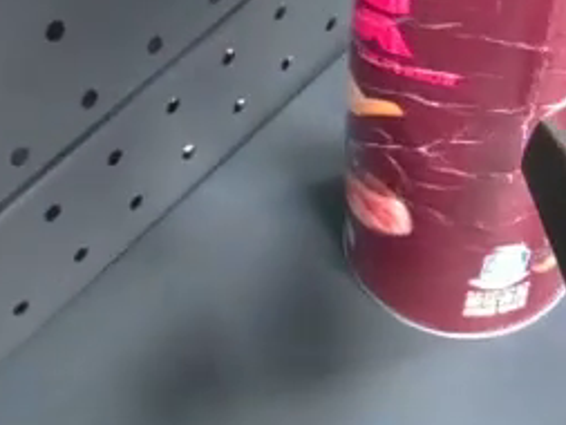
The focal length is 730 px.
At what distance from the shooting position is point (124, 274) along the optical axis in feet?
0.777

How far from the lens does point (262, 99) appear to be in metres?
0.260

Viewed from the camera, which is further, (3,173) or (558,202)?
(3,173)

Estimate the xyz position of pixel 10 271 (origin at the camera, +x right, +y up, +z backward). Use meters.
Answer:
(-0.081, -0.018, -0.208)

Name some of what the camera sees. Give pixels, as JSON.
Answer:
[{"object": "back chip can", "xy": [495, 39]}]

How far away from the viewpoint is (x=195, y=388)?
0.696ft

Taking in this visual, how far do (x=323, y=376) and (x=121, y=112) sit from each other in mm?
96

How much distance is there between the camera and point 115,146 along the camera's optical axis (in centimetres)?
21.4

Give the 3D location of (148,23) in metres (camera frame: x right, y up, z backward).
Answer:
(-0.037, 0.052, -0.197)

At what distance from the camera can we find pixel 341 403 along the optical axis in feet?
0.684

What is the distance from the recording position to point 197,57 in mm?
220

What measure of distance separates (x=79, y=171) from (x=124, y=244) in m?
0.040

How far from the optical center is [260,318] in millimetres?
225

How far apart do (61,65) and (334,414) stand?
0.393 feet

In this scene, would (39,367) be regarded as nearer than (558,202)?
No

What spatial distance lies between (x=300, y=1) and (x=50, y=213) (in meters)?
0.110

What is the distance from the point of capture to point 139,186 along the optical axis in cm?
23.2
